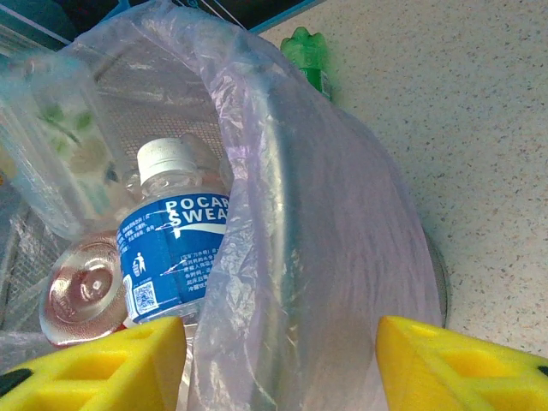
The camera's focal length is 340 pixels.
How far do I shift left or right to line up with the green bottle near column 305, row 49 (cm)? right 3.4
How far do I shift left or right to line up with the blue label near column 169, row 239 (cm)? left 4.6
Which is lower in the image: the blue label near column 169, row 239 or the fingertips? the fingertips
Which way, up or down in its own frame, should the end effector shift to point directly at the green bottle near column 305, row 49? up
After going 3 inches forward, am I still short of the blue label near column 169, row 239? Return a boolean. false
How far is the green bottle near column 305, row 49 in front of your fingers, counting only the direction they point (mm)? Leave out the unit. 392
